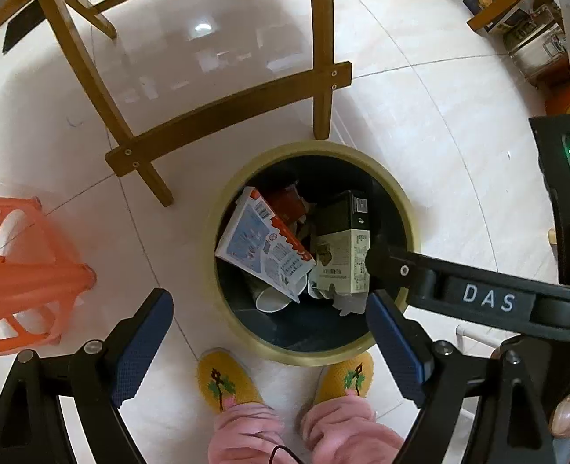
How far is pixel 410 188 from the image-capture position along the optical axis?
58.5 centimetres

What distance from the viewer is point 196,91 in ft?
1.74

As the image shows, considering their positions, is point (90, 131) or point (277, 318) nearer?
point (277, 318)

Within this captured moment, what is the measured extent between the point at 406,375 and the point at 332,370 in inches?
20.28

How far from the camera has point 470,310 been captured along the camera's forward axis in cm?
9.6

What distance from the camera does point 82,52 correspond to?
19.5 cm

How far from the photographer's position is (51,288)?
348 millimetres

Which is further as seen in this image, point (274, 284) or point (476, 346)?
point (476, 346)

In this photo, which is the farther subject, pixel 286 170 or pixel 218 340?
pixel 218 340

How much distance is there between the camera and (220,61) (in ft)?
1.77

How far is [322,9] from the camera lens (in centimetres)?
27.3

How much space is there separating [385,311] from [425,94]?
747 mm

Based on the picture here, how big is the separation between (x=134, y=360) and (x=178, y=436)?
25.82 inches

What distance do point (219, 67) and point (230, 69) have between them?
1.05 inches

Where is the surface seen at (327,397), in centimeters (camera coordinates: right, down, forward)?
(9.4, 35.3, 49.7)

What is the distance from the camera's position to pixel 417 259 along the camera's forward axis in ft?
0.40

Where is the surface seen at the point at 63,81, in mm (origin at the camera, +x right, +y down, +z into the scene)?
(-602, -401, 464)
